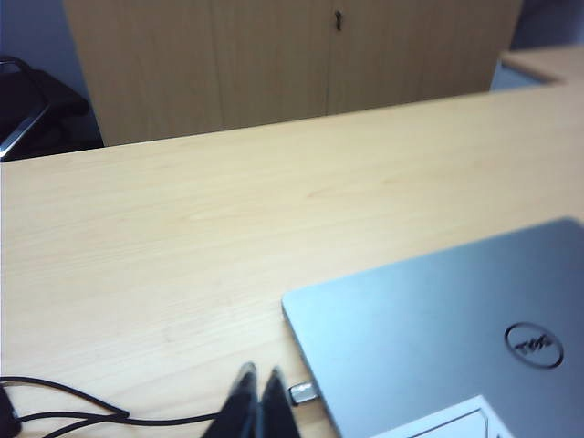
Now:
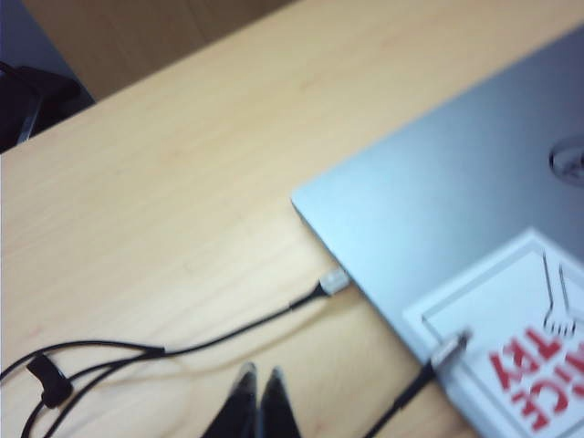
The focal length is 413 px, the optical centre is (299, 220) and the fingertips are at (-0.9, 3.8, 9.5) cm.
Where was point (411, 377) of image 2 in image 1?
out of view
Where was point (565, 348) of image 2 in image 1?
out of view
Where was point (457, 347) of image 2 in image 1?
out of view
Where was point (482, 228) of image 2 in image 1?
[441, 381]
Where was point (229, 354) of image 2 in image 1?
[185, 436]
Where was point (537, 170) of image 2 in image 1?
[495, 341]
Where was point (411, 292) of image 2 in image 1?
[371, 423]
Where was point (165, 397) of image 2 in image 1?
out of view
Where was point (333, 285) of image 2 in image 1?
[303, 396]
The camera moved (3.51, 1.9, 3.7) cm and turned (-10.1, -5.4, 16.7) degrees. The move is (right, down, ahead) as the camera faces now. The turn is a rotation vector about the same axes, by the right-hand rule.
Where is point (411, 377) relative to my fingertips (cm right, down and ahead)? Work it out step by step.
Same point in image 1: out of view, so can't triangulate
Depth ≈ 22.4 cm
Right of the camera = (x - centre x) × depth / focal length = (411 - 299) × 22.4 / 413 = 6.1 cm
Down from the camera = (y - centre y) × depth / focal length = (377 - 220) × 22.4 / 413 = 8.5 cm
Offset = (right, down, depth) - fingertips = (6.1, 8.5, 22.4) - (-0.9, 3.8, 9.5) = (7.0, 4.7, 12.9) cm
Would closing now pinch that exact spot? no
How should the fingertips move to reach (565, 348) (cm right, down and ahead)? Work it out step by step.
Same point in image 1: out of view, so can't triangulate
Depth ≈ 19.3 cm
Right of the camera ≈ 12.3 cm
Down from the camera ≈ 5.9 cm
Offset = (right, down, depth) - fingertips = (12.3, 5.9, 19.3) - (-0.9, 3.8, 9.5) = (13.2, 2.1, 9.8) cm
Would closing now pinch that exact spot? no
